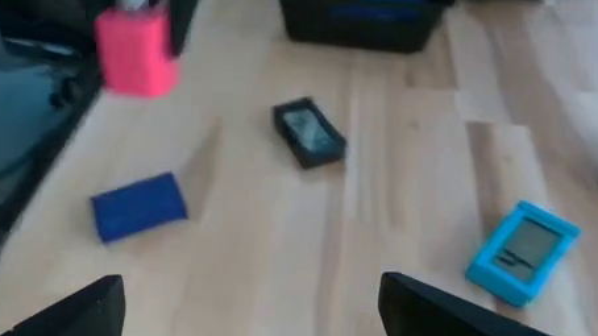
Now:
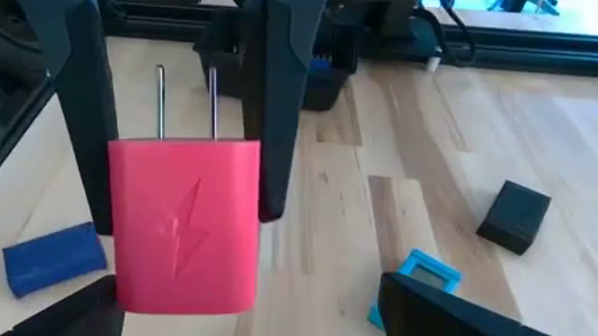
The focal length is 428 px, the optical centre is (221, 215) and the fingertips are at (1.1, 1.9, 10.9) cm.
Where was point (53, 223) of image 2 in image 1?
[135, 173]
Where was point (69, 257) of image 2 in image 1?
[150, 207]
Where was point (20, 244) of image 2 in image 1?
[105, 193]
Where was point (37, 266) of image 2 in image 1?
[122, 215]
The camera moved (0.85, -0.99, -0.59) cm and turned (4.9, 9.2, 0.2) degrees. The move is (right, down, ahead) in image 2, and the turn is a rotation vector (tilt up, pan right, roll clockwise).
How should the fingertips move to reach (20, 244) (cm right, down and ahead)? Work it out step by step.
In image 1: (105, 193)
Lens distortion: small
With the camera's turn undone = (105, 193) rotated by (-4.9, -9.2, -0.2) degrees = (27, 230)
Disparity in y = 230 - 244 = -14 px
Pixels from centre = 230 - 215 = 15 px
Depth = (focal length * move down - pixels from centre * move ahead) / disparity = (428 * (-0.99) - 15 * (-0.59)) / (-14) = (-423.72 - (-8.85)) / (-14) = -414.87 / (-14) = 29.6 cm
Right of the camera = (x - centre x) * depth / focal length = (20 - 221) * 29.6 / 428 = -13.9 cm
Down from the camera = (y - centre y) * depth / focal length = (244 - 215) * 29.6 / 428 = 2.0 cm
From the fingertips = (right, down, depth) - fingertips = (-13.9, 2.0, 29.6) - (1.1, 1.9, 10.9) = (-15.0, 0.1, 18.7) cm
If I closed now, would that point be between the fingertips? no
